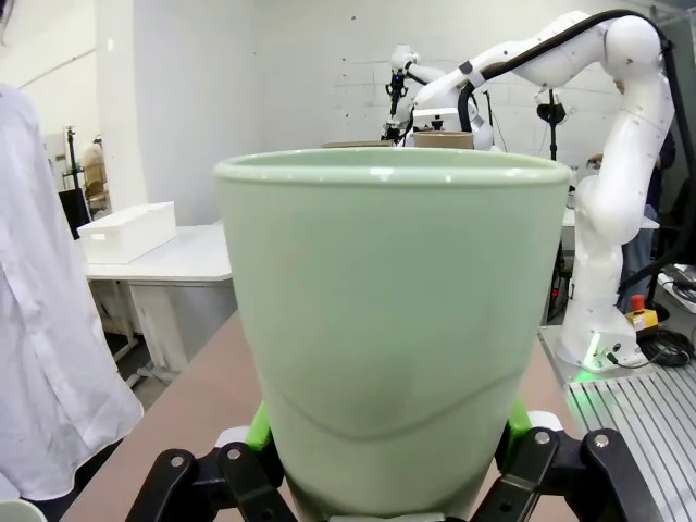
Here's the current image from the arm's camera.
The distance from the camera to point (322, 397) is 8 cm.
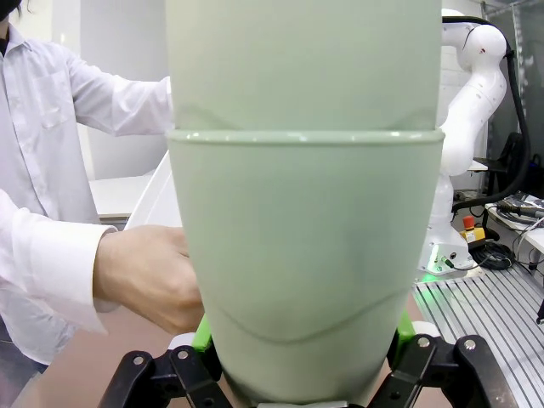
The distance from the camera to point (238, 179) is 6 cm.
